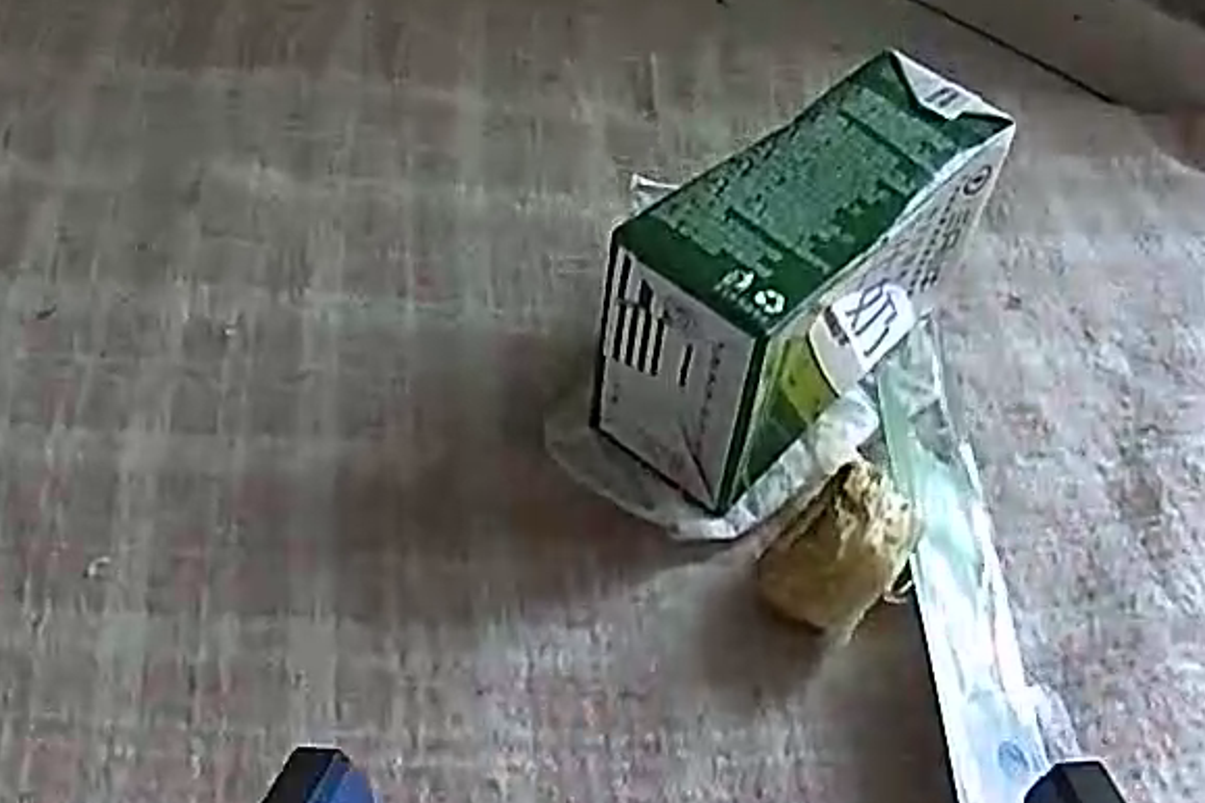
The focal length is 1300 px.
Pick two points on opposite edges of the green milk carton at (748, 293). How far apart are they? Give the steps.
Physical size ≈ 12.0 cm
Endpoints: (625, 461), (918, 65)
Size in pixels = √((918 - 625)² + (461 - 65)²) = 493 px
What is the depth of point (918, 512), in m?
0.307
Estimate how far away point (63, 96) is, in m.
0.345
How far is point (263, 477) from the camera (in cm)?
28.0
